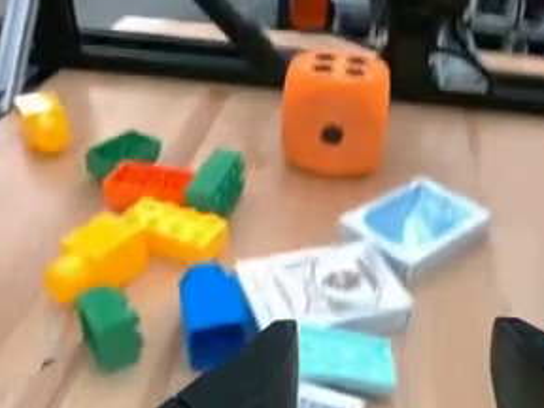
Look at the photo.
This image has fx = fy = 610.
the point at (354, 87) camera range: 45.1 centimeters
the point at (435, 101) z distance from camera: 61.4 centimeters
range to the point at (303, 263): 37.0 centimeters
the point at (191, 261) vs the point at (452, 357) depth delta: 6.0 centimeters
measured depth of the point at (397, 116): 59.6 centimeters
